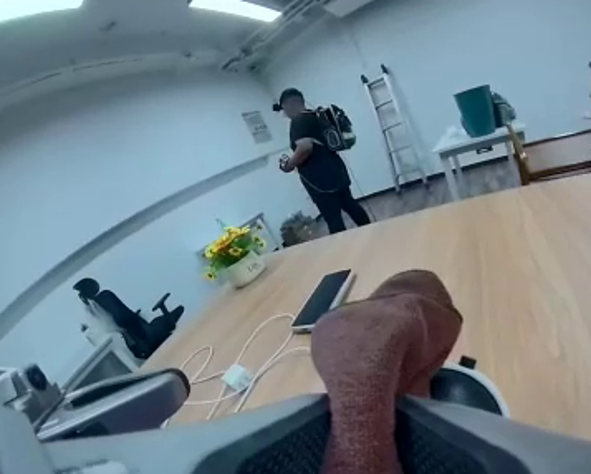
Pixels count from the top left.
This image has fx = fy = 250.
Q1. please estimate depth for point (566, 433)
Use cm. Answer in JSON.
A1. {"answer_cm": 8}

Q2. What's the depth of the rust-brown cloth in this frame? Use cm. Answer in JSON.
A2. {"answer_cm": 7}

